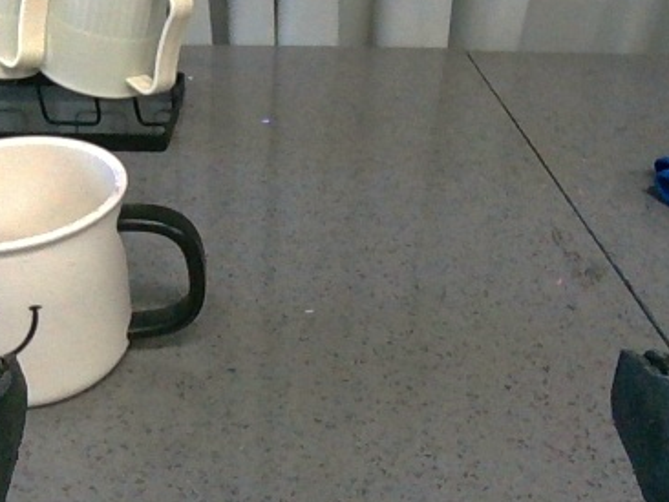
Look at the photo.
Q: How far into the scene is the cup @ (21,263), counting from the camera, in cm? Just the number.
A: 25.3
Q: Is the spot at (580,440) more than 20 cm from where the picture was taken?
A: Yep
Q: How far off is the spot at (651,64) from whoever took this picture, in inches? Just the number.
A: 29.0
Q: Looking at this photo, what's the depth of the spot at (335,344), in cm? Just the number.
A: 34.6
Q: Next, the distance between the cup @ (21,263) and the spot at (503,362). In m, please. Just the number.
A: 0.215
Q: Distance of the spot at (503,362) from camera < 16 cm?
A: Nope
